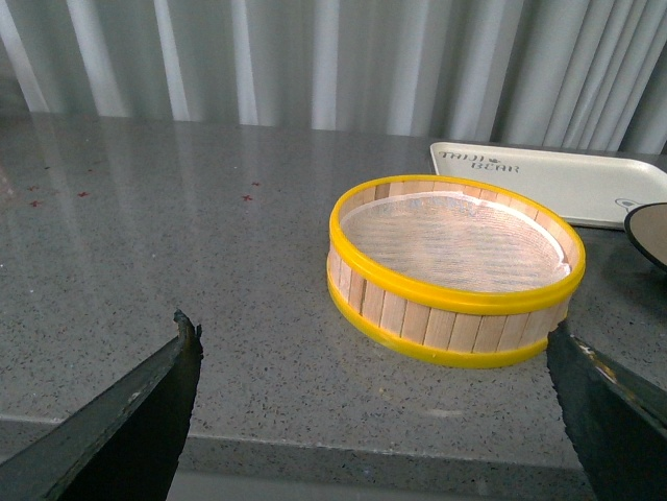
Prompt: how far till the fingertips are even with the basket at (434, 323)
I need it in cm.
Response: 15.5 centimetres.

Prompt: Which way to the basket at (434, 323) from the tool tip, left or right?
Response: Right.

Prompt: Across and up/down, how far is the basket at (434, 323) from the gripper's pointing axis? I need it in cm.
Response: Right 6.3 centimetres; down 11.9 centimetres.

